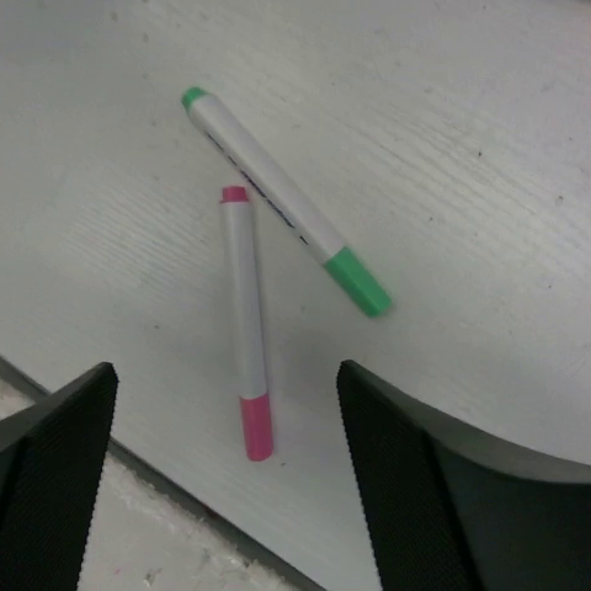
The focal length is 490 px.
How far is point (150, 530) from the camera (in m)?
0.242
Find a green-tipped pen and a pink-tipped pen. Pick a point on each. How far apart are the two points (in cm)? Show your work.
Green-tipped pen: at (283, 203), depth: about 20.0 cm
Pink-tipped pen: at (246, 320), depth: about 21.7 cm
Gap in the image plane: about 5.1 cm
Depth gap = 21.7 - 20.0 = 1.7 cm
Straight-line distance = sqrt(gap in the image plane^2 + depth gap^2) = sqrt(5.1^2 + 1.7^2) = 5.4 cm
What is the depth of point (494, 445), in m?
0.082
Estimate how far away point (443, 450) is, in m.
0.080
